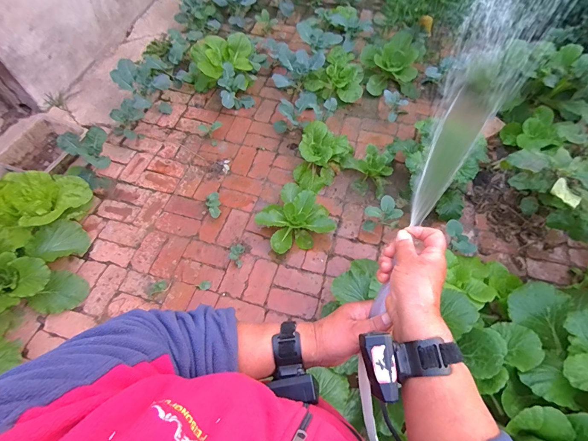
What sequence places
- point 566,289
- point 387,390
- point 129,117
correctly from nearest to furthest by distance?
point 387,390 < point 566,289 < point 129,117

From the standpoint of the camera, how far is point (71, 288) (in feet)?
4.476

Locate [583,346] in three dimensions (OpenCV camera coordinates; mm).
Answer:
(951, 414, 1080)

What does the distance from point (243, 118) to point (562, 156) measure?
155.1 cm

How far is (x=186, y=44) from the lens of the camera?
2081mm

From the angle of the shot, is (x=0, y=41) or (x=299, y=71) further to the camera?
(x=299, y=71)

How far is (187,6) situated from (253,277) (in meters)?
1.908

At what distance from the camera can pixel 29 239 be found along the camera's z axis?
1306 mm

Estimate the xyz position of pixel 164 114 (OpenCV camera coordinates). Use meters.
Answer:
(-0.747, -0.614, 1.903)

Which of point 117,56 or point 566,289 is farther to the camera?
point 117,56

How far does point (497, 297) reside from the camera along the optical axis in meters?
1.293

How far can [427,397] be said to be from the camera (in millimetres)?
322

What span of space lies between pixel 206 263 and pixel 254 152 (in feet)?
2.361

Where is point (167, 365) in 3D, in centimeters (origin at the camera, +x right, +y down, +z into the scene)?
(-13.0, 14.9, 33.8)

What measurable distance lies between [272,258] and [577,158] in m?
1.194

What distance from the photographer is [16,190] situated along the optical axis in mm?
1328

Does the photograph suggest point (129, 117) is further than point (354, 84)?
No

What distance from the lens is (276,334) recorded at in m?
0.417

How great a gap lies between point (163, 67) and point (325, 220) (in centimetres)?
132.7

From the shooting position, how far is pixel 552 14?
6.817ft

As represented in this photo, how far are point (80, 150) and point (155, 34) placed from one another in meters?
1.190

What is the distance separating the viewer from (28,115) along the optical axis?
1674 millimetres

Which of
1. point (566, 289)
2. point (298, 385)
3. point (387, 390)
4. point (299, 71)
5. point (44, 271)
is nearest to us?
point (387, 390)
